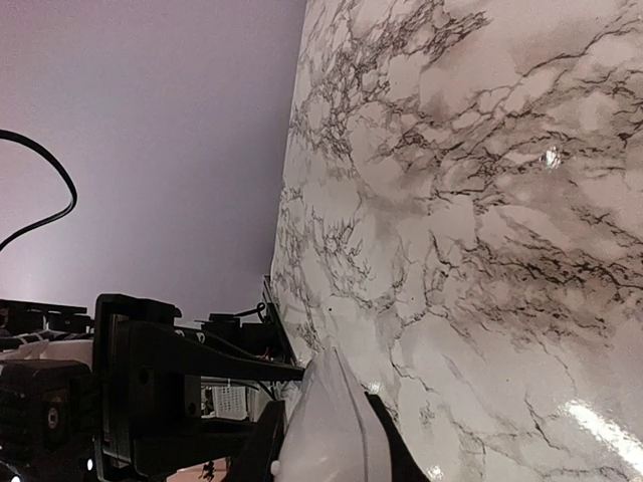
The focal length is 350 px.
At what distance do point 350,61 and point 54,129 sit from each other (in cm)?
67.4

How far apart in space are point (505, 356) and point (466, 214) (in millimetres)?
78

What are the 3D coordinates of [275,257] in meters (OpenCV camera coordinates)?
(-0.076, 0.038, 0.695)

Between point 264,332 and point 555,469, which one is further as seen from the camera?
point 264,332

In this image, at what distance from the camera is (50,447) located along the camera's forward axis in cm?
7.4

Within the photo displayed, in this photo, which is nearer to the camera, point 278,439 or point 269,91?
point 278,439

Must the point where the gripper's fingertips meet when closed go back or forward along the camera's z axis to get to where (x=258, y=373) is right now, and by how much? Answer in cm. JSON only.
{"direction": "forward", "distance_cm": 4.9}

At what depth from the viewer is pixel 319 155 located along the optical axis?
44.7 cm

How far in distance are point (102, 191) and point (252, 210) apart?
0.348 metres

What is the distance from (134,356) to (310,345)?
317mm

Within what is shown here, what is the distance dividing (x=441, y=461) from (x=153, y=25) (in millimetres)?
874

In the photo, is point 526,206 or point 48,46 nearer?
point 526,206

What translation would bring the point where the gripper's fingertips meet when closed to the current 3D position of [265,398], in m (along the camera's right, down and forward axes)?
(-0.111, 0.311, 0.632)

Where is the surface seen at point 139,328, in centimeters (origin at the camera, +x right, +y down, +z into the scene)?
(-7.8, 4.0, 13.7)

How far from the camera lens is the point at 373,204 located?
290 millimetres

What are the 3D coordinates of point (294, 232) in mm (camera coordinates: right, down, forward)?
(-30, -10, 552)

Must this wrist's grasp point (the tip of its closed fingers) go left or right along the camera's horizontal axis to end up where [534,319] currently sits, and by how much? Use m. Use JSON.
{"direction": "right", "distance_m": 0.093}

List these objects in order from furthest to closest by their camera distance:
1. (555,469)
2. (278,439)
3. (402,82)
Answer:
(402,82) → (555,469) → (278,439)

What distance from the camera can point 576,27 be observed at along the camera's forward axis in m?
0.098

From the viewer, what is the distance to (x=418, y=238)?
0.220 m

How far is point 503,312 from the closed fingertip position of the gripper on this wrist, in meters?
0.101

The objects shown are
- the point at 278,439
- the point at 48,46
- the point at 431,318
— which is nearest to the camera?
the point at 278,439

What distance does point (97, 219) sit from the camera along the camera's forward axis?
67.8 cm

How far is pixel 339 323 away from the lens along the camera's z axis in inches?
13.59

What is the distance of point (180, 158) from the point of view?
27.48 inches

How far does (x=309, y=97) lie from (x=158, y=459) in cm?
51.6

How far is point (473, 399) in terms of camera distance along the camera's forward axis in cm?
15.3
